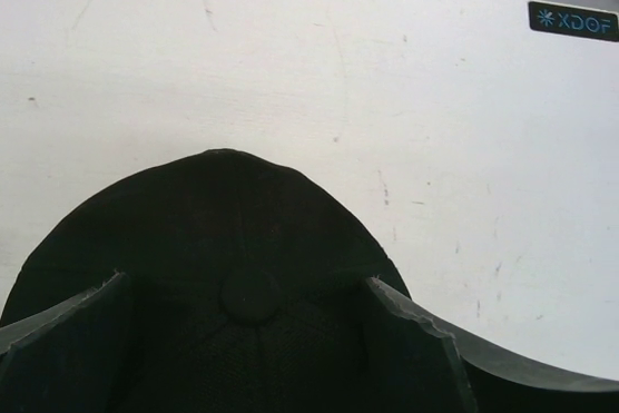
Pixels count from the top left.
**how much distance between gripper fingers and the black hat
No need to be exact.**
36 mm

